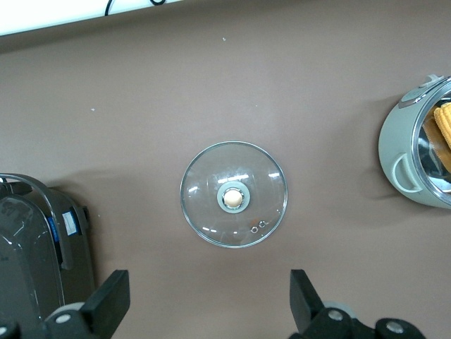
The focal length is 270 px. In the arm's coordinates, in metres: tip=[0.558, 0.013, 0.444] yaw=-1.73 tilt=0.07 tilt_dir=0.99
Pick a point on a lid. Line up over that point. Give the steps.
Lid: at (234, 192)
Spot straight below the gripper: (235, 191)
Error right in the picture ≈ -0.002 m
Error up in the picture ≈ -0.002 m
Picture right, in the arm's axes = (cos(yaw), sin(yaw)) = (cos(-1.73), sin(-1.73)) = (-0.159, -0.987)
Picture up, in the arm's axes = (-sin(yaw), cos(yaw)) = (0.987, -0.159)
Move = error right × picture right + error up × picture up = -0.002 × (-0.159, -0.987) + (-0.002) × (0.987, -0.159) = (-0.002, 0.002) m
Goal = tip + move = (0.558, 0.013) + (-0.002, 0.002) = (0.556, 0.015) m
Length of the move = √((-0.002)² + 0.002²) = 0.003 m
Lined up before the move (within 0.02 m)? 0.003 < 0.02, so yes
